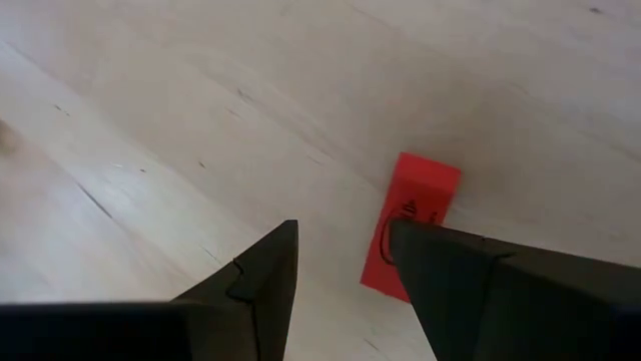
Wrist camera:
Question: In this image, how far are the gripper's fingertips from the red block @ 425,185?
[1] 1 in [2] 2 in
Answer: [1]

